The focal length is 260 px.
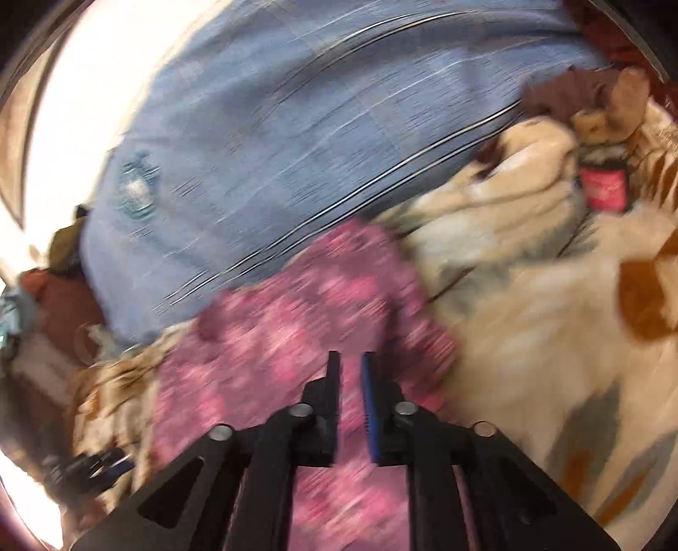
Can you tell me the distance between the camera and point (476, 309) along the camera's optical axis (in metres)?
0.151

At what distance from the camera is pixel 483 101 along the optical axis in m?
0.163

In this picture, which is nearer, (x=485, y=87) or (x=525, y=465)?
(x=525, y=465)

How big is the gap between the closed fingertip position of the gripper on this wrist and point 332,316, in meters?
0.064

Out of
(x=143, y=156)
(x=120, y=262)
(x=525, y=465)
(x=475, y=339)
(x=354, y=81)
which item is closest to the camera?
(x=525, y=465)

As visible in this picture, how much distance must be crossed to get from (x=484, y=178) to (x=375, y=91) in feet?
0.417

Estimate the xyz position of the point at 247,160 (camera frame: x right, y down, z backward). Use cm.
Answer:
(-10.9, -14.8, -26.3)

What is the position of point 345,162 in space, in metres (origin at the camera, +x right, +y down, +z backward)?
(0.004, -0.124, -0.235)

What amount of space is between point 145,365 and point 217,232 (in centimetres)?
40.8

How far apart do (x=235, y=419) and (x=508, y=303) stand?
0.756ft

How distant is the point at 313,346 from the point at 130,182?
441 mm

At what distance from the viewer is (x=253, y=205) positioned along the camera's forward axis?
0.949 ft

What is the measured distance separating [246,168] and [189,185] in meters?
0.105

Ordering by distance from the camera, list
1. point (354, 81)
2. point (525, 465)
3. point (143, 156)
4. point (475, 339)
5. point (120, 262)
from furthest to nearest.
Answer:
point (120, 262)
point (143, 156)
point (354, 81)
point (475, 339)
point (525, 465)

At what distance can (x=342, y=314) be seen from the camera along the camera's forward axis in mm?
187

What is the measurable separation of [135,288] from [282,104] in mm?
485

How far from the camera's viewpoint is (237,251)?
328mm

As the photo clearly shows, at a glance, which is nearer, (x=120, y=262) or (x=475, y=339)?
(x=475, y=339)

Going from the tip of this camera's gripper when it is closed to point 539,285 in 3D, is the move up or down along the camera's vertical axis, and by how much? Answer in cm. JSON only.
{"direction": "up", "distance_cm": 3.8}

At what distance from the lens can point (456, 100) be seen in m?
0.172

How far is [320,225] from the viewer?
0.908ft

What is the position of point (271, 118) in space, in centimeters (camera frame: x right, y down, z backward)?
(-7.5, -18.3, -23.0)

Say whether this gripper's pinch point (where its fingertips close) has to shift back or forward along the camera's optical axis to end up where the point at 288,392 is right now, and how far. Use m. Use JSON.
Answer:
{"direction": "forward", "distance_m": 0.050}

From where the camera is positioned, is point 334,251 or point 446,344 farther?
point 334,251

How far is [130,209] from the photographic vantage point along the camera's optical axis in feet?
1.140

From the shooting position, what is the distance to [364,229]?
0.218 meters

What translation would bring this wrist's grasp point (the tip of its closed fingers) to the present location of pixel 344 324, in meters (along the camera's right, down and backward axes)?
(0.001, -0.011, -0.051)
